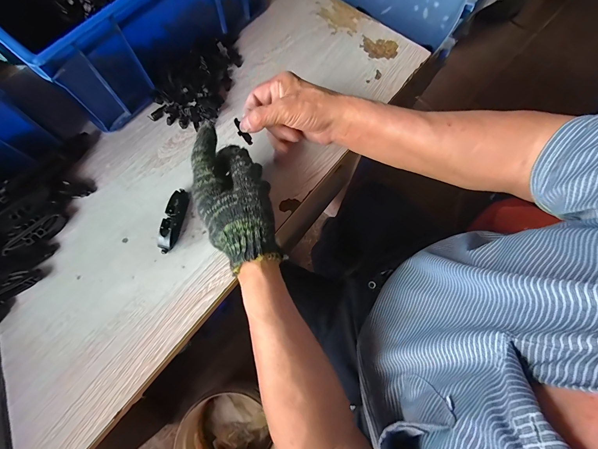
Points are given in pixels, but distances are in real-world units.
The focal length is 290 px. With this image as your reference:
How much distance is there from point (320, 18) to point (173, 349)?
0.536 metres

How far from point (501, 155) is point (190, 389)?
1.008m

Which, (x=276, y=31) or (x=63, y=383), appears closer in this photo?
(x=63, y=383)

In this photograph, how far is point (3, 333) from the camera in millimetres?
330

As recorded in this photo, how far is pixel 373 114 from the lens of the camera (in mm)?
328

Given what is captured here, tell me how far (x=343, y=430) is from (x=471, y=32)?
1.956 m

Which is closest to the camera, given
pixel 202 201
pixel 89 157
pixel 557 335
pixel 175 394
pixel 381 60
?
pixel 557 335

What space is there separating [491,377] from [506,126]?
9.58 inches

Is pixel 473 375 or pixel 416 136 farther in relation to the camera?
pixel 416 136

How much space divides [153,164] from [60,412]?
0.300 m

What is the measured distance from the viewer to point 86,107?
36.0 cm

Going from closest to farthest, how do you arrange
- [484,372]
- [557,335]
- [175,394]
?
[557,335], [484,372], [175,394]

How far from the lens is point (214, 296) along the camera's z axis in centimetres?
34.7

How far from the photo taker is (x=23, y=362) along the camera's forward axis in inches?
12.50

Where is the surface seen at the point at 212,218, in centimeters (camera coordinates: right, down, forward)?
(-8.9, -0.7, 29.8)

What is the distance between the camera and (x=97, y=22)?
1.019 ft

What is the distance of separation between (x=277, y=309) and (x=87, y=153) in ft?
1.113

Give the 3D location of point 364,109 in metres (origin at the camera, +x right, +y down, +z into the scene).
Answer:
(0.075, -0.130, 0.330)

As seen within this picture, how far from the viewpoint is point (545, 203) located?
0.948 feet

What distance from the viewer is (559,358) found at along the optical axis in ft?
0.607

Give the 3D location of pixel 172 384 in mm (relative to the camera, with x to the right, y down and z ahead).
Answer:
(-382, 483, 880)

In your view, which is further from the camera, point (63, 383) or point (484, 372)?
point (63, 383)

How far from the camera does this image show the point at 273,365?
11.43 inches
